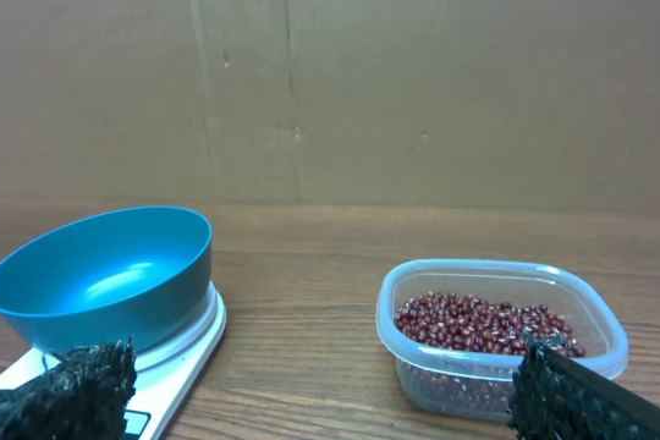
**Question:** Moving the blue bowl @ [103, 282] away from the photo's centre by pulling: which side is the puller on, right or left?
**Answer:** Left

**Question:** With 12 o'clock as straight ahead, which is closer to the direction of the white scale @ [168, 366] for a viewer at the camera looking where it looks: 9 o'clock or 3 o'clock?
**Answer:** 9 o'clock

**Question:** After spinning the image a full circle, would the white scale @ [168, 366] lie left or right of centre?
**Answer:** Left

